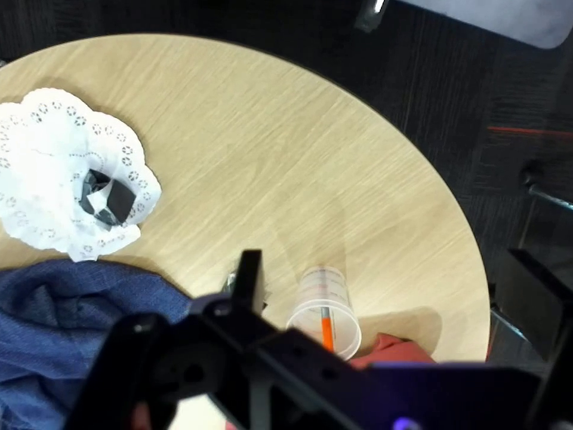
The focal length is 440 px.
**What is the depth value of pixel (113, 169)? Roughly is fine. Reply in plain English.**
The z-distance from the camera to pixel (113, 169) is 55 centimeters.

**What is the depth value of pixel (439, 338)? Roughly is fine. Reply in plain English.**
The z-distance from the camera to pixel (439, 338) is 66 centimeters.

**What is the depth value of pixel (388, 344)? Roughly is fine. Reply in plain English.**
The z-distance from the camera to pixel (388, 344) is 65 centimeters.

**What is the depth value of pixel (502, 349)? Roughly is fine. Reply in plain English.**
The z-distance from the camera to pixel (502, 349) is 158 centimeters.

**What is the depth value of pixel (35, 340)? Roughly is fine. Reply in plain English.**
The z-distance from the camera to pixel (35, 340) is 60 centimeters.

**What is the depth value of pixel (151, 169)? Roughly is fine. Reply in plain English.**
The z-distance from the camera to pixel (151, 169) is 56 centimeters.

